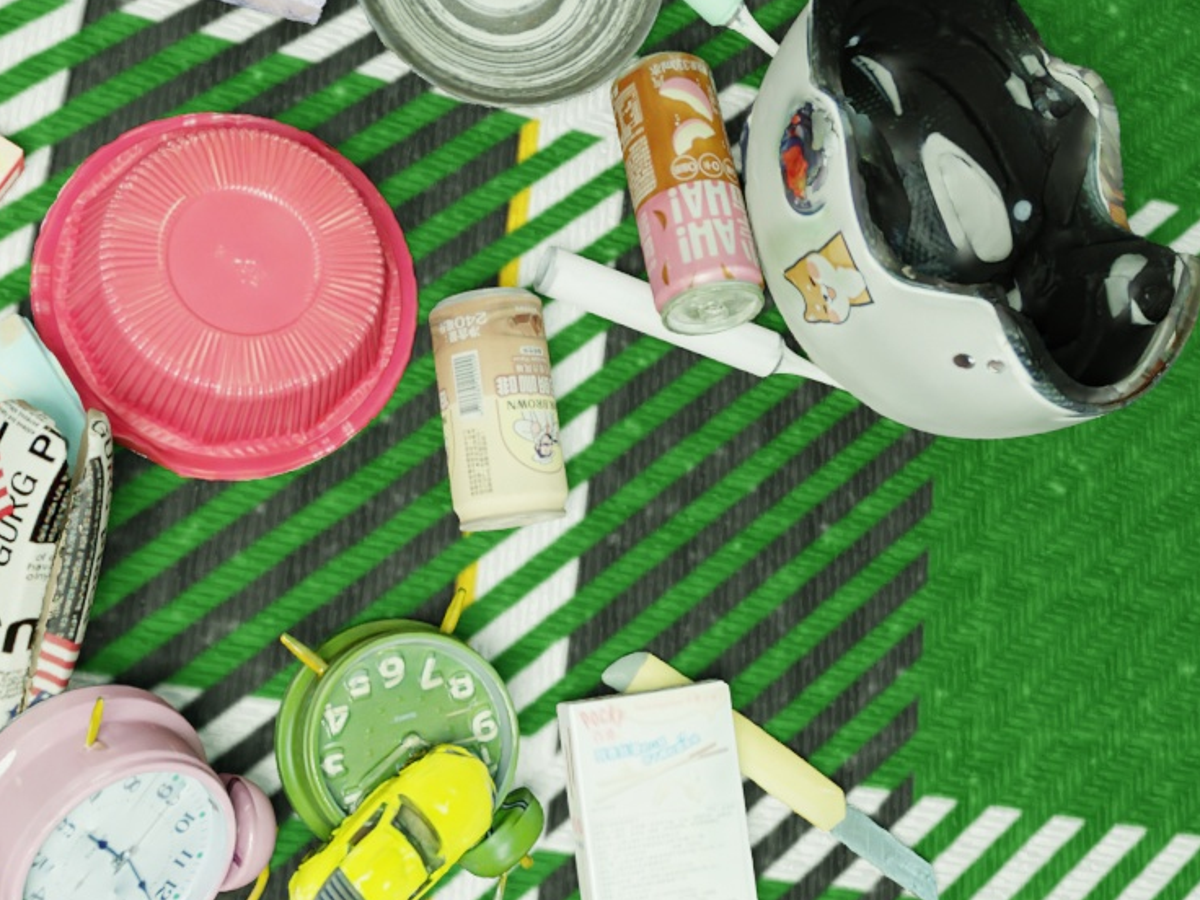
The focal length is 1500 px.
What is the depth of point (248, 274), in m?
0.695
